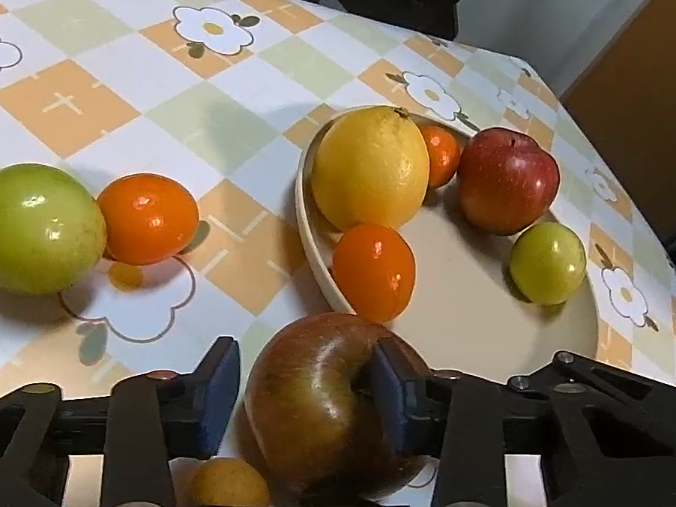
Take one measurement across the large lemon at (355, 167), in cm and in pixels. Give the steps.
True span ~ 5.3 cm
Endpoints: (312, 169), (428, 166)
Apparent span = sqrt((428 - 312)**2 + (169 - 166)**2) = 116 px
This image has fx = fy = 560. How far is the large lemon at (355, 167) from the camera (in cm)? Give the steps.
Depth = focal length * true span / apparent span = 560 * 5.3 / 116 = 25.6 cm
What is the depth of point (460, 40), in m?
1.401
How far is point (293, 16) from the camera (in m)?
0.411
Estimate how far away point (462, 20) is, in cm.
137.0
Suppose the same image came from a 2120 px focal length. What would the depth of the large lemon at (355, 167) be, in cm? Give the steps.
Depth = focal length * true span / apparent span = 2120 * 5.3 / 116 = 96.9 cm
